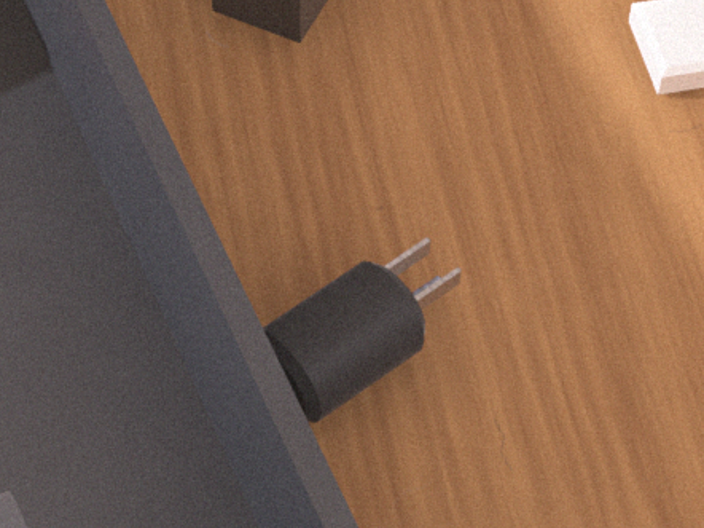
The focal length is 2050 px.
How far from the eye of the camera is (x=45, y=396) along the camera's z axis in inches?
21.73

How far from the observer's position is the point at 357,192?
1.961 feet

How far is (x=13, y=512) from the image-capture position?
453 mm

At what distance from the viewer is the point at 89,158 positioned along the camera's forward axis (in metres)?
0.598

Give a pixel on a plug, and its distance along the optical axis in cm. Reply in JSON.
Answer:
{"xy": [354, 330], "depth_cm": 53.8}

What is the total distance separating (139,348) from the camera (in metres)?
0.561

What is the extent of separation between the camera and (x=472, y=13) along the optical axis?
0.638 meters

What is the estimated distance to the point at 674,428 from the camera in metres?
0.555

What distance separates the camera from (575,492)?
0.543 meters
